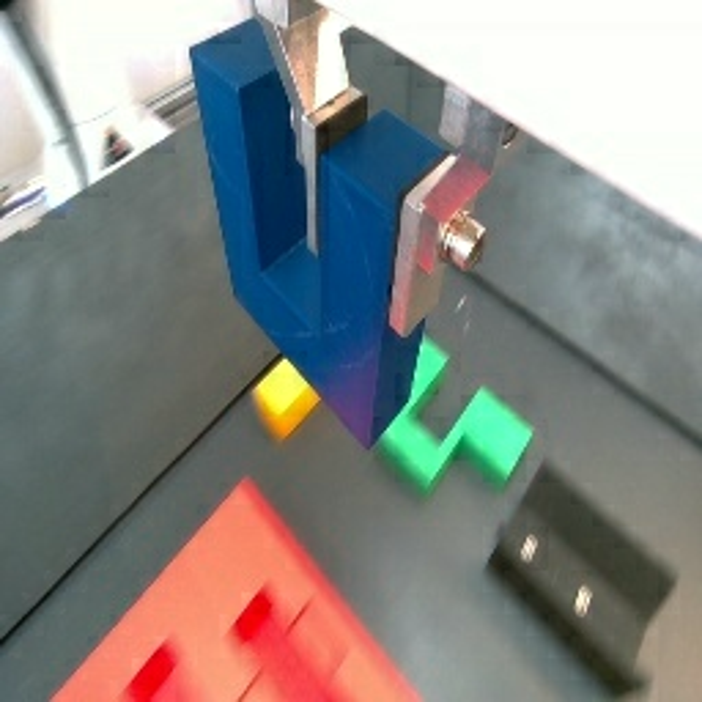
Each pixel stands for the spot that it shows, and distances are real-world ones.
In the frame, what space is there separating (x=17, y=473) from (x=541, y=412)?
0.50 metres

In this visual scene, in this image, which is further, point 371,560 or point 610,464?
point 610,464

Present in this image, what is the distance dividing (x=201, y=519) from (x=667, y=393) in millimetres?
488

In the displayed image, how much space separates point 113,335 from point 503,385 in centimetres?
40.3

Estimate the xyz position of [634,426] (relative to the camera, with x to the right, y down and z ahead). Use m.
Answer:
(0.311, 0.058, 0.452)

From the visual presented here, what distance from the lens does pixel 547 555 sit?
1.254 feet

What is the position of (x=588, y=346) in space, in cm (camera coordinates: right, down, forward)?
(28.0, -0.6, 48.6)

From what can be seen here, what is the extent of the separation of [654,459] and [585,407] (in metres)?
0.07

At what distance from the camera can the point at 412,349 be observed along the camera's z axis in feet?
0.60

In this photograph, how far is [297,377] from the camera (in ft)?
1.45

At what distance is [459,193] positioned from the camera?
0.11 metres

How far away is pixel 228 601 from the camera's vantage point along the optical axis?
0.32 meters

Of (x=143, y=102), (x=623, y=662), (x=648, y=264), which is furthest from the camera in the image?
(x=143, y=102)

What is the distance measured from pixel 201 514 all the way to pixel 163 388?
10.0cm

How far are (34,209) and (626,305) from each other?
0.77 meters

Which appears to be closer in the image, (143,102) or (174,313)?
(174,313)

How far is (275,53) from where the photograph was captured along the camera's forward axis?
0.406 feet

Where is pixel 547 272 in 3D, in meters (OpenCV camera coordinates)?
(0.244, -0.073, 0.510)

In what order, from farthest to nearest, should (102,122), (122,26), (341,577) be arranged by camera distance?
(122,26) → (102,122) → (341,577)

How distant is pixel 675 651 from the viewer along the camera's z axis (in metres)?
0.35

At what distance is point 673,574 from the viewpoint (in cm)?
34.4

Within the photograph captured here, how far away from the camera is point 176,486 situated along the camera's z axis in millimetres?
424

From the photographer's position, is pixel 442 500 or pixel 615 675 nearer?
pixel 615 675
